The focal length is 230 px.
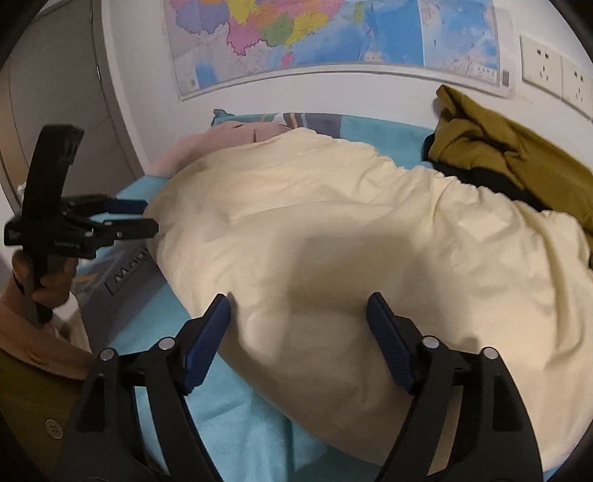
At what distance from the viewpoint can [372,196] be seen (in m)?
0.20

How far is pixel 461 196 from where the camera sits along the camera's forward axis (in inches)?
6.95

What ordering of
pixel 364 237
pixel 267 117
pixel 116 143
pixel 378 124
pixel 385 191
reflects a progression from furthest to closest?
pixel 116 143 → pixel 267 117 → pixel 378 124 → pixel 385 191 → pixel 364 237

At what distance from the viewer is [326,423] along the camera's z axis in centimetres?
8.0

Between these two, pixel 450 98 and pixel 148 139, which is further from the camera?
pixel 148 139

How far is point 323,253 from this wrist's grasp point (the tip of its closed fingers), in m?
0.04

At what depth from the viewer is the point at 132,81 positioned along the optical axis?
29.37 inches

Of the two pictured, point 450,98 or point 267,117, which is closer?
point 450,98

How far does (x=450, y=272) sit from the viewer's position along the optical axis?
12.2cm

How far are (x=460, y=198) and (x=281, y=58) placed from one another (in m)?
0.46

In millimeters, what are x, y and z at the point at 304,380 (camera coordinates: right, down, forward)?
(4, 62, 90)

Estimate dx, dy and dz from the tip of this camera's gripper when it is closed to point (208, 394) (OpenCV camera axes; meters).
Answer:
(-0.065, 0.073, 0.002)

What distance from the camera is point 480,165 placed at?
0.21 m

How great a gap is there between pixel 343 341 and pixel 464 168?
28.3cm

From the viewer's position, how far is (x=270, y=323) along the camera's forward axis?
0.11m

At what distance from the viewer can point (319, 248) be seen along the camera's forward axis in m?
0.14

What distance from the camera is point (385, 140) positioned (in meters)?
0.36

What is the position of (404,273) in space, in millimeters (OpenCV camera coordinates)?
(69, 19, 132)

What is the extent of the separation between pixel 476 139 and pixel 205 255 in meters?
0.36

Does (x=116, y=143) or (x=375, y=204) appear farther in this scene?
(x=116, y=143)

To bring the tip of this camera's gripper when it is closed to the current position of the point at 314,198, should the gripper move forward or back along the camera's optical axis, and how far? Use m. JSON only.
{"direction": "forward", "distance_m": 0.066}

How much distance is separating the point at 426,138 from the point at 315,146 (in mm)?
215

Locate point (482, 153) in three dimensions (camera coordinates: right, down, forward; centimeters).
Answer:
(24.8, -12.0, 21.1)

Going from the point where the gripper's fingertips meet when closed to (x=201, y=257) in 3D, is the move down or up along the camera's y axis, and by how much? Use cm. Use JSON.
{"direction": "up", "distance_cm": 2.6}

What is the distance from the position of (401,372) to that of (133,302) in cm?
25.2

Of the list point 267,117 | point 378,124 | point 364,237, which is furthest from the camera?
point 267,117

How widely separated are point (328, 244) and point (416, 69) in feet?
1.19
